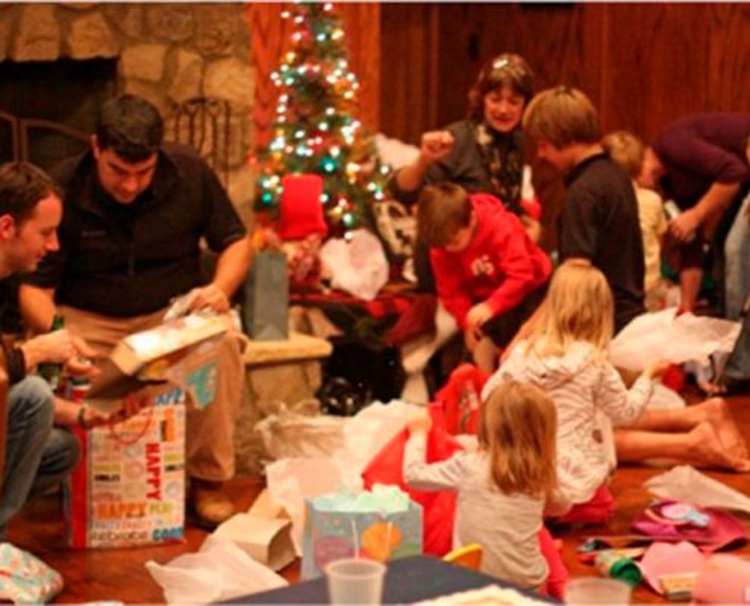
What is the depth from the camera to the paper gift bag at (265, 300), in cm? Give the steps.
Edges: (265, 249), (265, 340)
True size across the view ≈ 29.2 cm
Size in pixels = 340 - 249 = 91 px
Focal length ≈ 2230 px
Depth = focal length · true size / size in pixels = 2230 · 29.2 / 91 = 715.6 cm
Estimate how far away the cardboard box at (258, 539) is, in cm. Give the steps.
Edges: (223, 522), (294, 560)
True size across the view ≈ 21.3 cm
Size in pixels = √((294 - 223)² + (560 - 522)²) = 81 px
Depth = focal length · true size / size in pixels = 2230 · 21.3 / 81 = 586.4 cm
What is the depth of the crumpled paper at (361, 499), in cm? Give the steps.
Edges: (314, 498), (410, 502)
True size across the view ≈ 23.1 cm
Size in pixels = √((410 - 314)² + (502 - 498)²) = 96 px
Depth = focal length · true size / size in pixels = 2230 · 23.1 / 96 = 536.6 cm
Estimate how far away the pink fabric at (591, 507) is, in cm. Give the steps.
Edges: (560, 521), (608, 488)
True size across the view ≈ 17.0 cm
Size in pixels = √((608 - 560)² + (521 - 488)²) = 58 px
Depth = focal length · true size / size in pixels = 2230 · 17.0 / 58 = 653.6 cm
